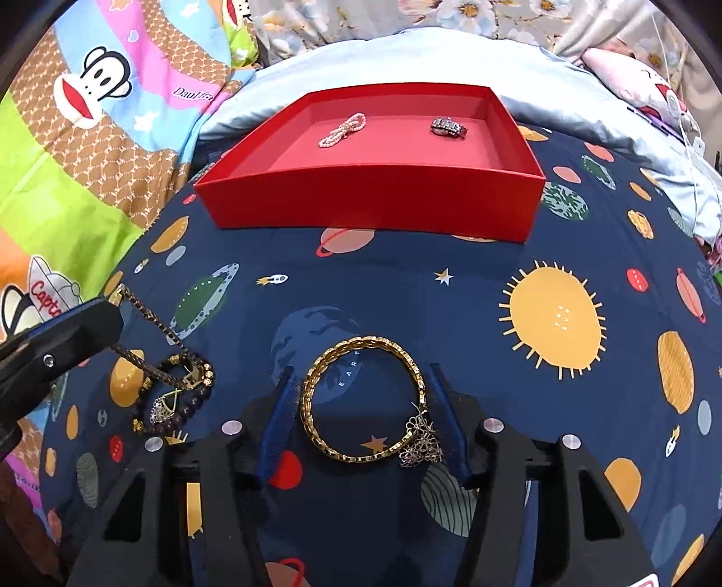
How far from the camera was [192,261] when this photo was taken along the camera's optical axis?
0.667 ft

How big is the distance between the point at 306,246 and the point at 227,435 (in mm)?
139

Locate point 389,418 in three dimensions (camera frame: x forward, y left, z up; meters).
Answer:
(0.117, -0.012, -0.051)

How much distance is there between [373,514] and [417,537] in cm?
2.2

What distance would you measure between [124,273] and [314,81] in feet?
1.450

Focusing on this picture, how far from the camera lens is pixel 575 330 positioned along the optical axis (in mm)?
119

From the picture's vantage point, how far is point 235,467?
6.1 cm

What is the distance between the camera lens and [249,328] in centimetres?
15.6

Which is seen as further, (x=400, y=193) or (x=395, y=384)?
(x=400, y=193)

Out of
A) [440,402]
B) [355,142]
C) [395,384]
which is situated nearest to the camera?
[440,402]

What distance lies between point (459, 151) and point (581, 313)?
0.187 meters

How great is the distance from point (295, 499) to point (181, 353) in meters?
0.113

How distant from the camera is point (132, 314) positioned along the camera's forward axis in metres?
0.184

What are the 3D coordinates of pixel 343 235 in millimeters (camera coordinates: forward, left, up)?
(182, 13, 45)

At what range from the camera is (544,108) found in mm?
247

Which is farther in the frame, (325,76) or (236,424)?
(325,76)

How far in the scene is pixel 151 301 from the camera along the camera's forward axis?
18.8cm

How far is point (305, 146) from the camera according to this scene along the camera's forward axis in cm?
28.5

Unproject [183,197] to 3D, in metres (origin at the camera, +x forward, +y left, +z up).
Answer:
(0.292, 0.234, 0.140)

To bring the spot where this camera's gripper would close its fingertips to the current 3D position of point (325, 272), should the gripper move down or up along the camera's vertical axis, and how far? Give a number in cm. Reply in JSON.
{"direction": "up", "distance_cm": 5.5}

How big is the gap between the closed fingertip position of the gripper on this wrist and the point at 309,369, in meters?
0.028

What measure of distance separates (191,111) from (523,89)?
60.2 cm

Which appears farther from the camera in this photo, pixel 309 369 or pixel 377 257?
pixel 377 257

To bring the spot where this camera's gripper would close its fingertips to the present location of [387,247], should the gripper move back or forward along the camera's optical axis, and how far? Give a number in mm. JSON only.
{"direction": "forward", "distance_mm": 41}

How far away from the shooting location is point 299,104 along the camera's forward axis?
11.22 inches

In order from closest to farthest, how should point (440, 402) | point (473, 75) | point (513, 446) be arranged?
point (513, 446) → point (440, 402) → point (473, 75)

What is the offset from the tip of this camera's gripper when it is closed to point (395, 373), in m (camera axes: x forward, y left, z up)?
(-0.001, -0.015, 0.004)
